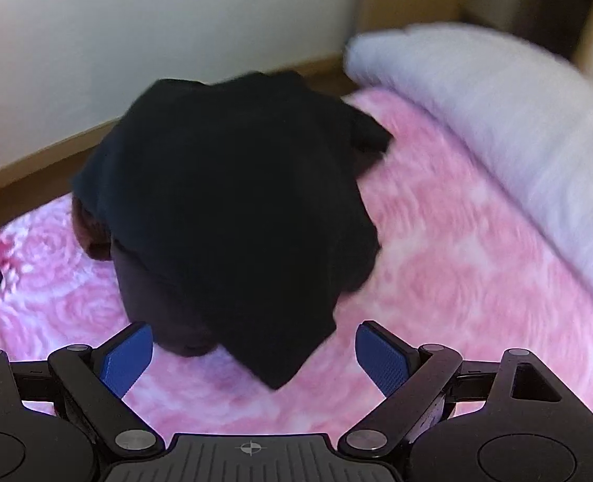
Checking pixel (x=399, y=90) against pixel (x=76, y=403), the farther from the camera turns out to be pixel (x=399, y=90).
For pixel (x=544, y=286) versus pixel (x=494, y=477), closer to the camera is pixel (x=494, y=477).
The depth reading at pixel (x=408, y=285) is 52.6 cm.
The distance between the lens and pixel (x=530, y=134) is 59.6 cm.
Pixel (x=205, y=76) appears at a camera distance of 153.2 cm.
